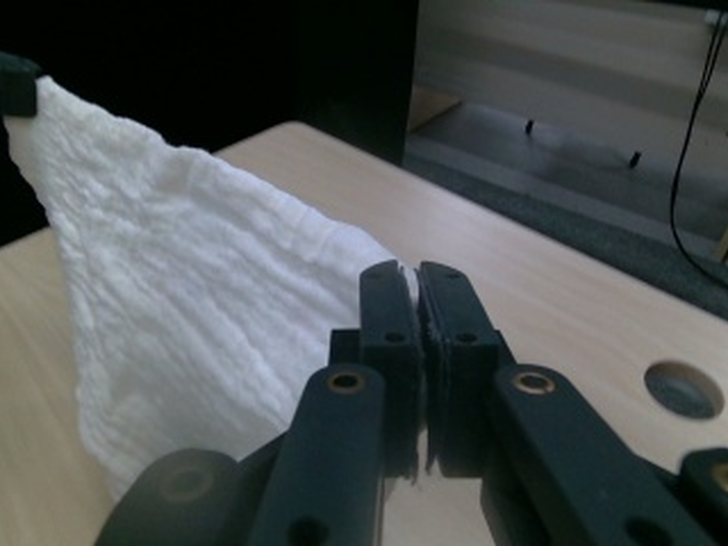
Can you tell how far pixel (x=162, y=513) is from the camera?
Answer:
~5.1 cm.
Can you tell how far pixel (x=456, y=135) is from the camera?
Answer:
~195.3 cm.
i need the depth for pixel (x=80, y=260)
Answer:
~20.3 cm.
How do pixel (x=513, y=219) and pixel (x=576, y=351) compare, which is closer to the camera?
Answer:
Pixel (x=576, y=351).
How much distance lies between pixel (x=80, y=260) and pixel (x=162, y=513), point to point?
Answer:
~18.2 cm.
